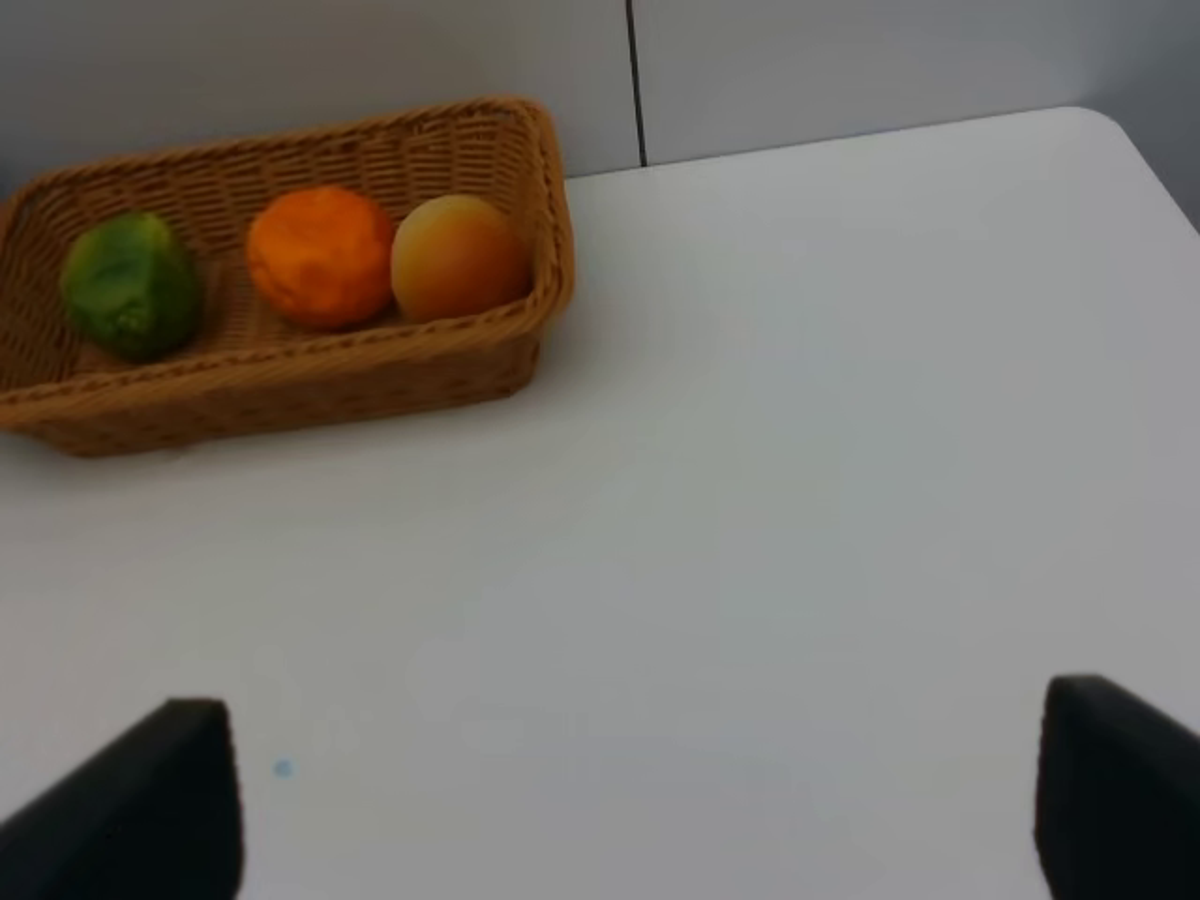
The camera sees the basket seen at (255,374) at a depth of 49 centimetres.
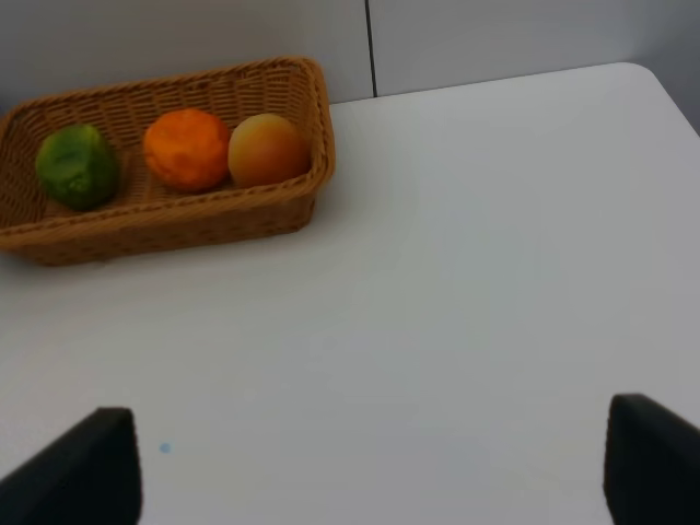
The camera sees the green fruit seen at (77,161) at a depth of 55 centimetres.
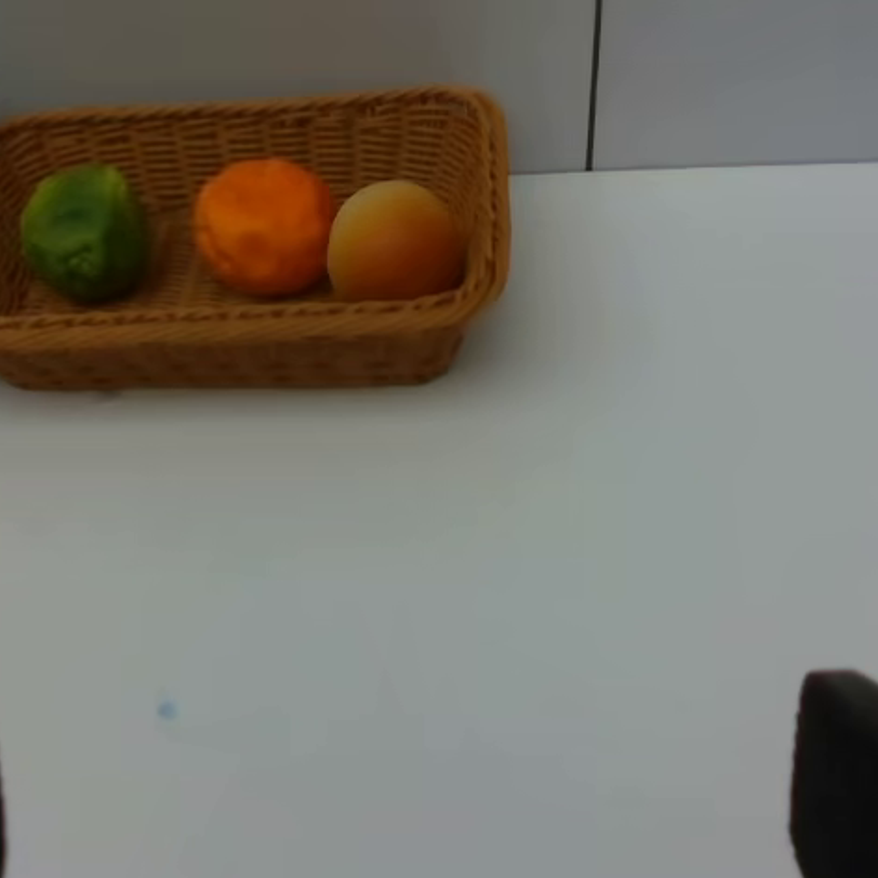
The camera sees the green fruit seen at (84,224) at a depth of 57 centimetres.
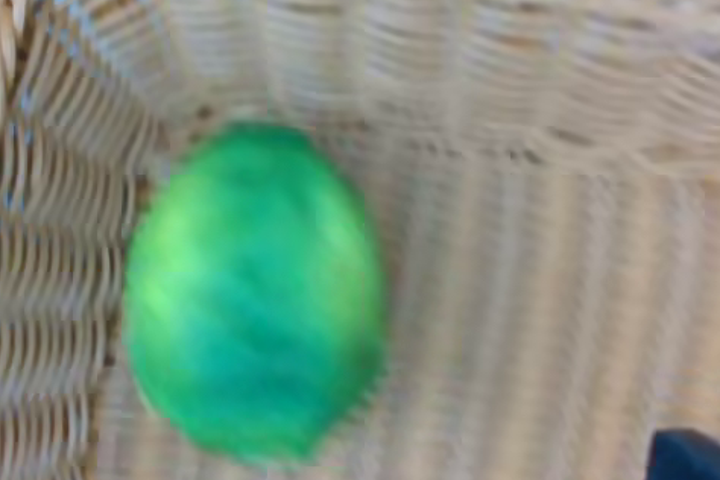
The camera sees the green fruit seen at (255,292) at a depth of 20 centimetres.
